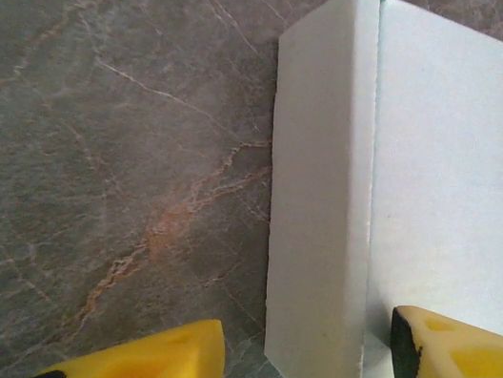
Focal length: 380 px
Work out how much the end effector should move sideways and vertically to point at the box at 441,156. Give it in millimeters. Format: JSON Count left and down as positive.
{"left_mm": -36, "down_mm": -37}
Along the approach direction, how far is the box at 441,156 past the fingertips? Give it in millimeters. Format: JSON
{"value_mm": 24}
